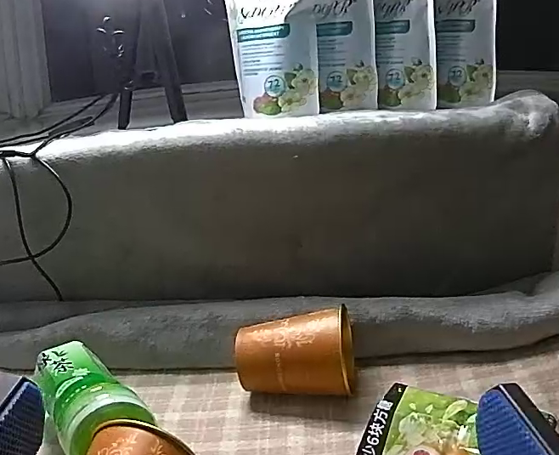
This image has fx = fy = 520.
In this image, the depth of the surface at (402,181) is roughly 0.440 meters.
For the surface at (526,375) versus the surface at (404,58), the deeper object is the surface at (404,58).
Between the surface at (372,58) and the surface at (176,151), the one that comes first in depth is the surface at (176,151).
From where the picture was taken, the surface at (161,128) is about 0.469 meters away.
